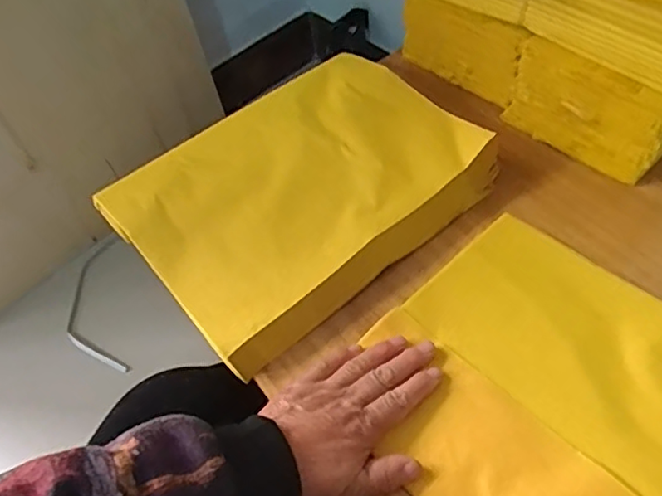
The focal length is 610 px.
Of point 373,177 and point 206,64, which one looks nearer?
point 373,177

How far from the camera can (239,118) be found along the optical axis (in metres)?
0.60

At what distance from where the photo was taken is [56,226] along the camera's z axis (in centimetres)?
107.6

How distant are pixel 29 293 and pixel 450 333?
34.65 inches

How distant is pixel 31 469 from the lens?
330mm

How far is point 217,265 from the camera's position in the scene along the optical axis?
49.1cm

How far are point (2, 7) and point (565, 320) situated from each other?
0.83 metres

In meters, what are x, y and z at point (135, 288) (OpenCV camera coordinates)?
(-0.327, 0.067, 1.016)

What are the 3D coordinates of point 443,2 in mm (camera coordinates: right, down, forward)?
(108, -234, 579)

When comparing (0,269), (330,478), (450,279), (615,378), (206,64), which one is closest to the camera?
(330,478)

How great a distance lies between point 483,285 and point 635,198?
0.16 m

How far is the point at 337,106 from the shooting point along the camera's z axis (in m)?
0.59

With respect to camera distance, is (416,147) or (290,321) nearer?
(290,321)

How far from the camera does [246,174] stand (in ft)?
1.77

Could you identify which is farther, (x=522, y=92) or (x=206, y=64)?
(x=206, y=64)

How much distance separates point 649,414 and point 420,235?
0.697ft

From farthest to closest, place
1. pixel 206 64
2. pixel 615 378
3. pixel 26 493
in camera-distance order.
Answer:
pixel 206 64 → pixel 615 378 → pixel 26 493

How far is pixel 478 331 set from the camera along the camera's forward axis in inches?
18.17

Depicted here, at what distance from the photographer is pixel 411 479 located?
15.76 inches

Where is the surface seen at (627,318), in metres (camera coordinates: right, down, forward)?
(0.218, 0.052, 0.445)

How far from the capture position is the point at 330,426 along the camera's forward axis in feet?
1.31

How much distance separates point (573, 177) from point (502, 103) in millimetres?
110

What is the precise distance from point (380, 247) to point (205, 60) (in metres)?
0.81
